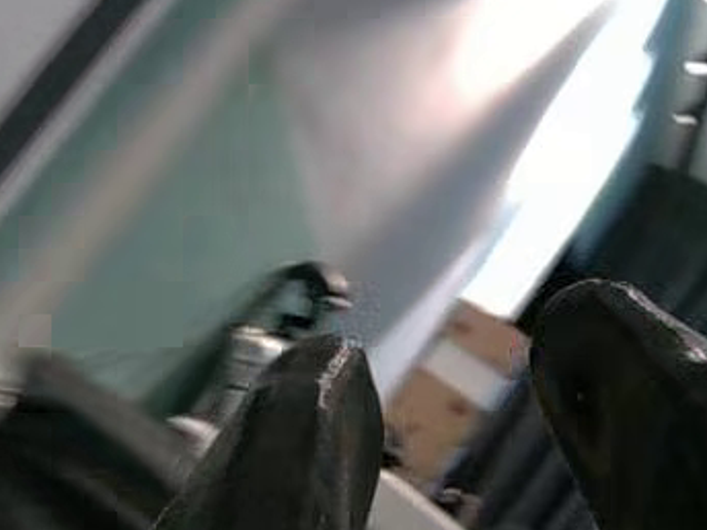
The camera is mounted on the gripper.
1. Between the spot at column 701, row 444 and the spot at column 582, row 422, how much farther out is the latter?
Something like 2.2 centimeters.
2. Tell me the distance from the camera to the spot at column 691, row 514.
The depth is 6.4 centimeters.
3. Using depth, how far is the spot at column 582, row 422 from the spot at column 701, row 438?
The distance is about 2.3 centimeters.
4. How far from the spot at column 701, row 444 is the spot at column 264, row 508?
That's roughly 3.5 centimeters.
